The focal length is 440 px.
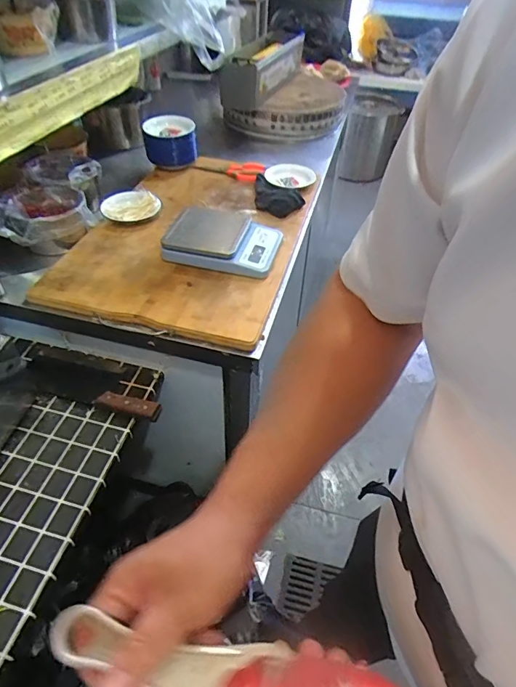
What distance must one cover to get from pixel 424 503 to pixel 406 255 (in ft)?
0.62

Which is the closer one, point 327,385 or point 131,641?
point 131,641

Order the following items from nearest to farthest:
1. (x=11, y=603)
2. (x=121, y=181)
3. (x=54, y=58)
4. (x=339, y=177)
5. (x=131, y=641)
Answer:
(x=131, y=641)
(x=11, y=603)
(x=54, y=58)
(x=121, y=181)
(x=339, y=177)

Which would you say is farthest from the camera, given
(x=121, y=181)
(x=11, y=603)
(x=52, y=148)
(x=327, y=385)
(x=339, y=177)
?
(x=339, y=177)

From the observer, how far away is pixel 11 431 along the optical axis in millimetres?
746

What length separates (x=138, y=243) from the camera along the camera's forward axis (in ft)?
3.09

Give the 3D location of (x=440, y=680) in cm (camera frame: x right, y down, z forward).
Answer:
(11.7, 21.6, 28.1)

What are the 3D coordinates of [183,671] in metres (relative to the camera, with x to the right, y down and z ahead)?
(-0.047, 0.205, 0.275)

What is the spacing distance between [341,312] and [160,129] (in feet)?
3.37

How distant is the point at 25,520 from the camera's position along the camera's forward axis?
0.65 metres

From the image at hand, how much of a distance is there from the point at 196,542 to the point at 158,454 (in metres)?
0.83

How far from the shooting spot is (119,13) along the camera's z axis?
4.133ft

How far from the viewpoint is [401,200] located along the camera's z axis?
12.73 inches

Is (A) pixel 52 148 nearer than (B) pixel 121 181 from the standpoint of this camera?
Yes

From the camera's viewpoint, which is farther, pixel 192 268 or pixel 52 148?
pixel 52 148

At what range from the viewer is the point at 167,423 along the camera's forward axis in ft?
3.36

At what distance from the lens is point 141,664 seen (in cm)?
25.5

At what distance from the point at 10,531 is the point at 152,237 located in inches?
24.50

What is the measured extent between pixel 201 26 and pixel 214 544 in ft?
5.17

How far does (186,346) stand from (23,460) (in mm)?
322

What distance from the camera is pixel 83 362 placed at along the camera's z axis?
0.86 meters

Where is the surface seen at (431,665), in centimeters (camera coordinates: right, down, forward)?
(11.5, 21.4, 29.2)

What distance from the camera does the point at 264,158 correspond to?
4.485 feet
